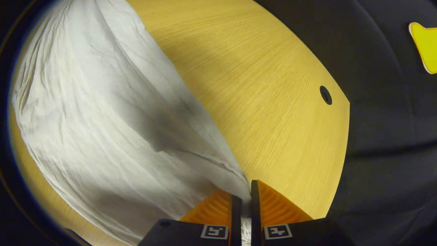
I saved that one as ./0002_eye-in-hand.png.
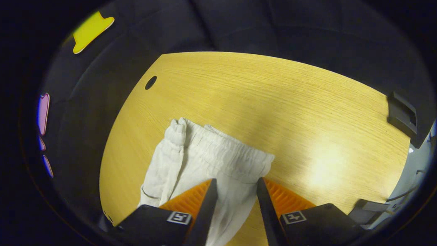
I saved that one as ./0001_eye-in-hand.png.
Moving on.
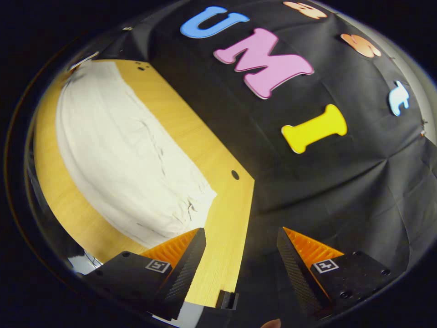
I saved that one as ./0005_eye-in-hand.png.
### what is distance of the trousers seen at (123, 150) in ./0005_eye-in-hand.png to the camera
0.325 metres

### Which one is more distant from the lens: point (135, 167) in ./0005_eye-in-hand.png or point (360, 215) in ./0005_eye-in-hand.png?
point (360, 215) in ./0005_eye-in-hand.png

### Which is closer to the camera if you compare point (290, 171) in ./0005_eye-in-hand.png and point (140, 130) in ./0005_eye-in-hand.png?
point (140, 130) in ./0005_eye-in-hand.png

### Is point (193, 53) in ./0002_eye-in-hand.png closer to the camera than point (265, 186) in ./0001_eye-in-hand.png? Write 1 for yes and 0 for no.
0

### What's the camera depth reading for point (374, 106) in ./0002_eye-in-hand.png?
0.323 metres

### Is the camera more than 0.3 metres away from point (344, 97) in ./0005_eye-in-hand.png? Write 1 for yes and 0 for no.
1

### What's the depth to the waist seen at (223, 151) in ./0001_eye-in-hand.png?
0.154 metres

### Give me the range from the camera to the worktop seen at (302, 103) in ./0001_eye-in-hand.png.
0.147 metres

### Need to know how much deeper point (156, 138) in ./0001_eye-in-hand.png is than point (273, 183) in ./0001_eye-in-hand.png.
0.144 metres

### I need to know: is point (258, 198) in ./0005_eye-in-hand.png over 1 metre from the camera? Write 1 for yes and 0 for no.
0

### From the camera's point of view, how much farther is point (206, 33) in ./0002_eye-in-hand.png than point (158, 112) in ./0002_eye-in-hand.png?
0.085 metres

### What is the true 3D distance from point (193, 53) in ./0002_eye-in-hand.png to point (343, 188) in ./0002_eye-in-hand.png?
0.641 metres

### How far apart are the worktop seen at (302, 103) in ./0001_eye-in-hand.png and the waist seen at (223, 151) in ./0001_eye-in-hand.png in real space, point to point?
0.122 metres

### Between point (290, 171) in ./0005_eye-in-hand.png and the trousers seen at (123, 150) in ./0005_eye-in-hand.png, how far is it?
0.802 metres

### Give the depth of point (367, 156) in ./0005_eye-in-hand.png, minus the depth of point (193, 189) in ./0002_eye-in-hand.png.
0.368 metres

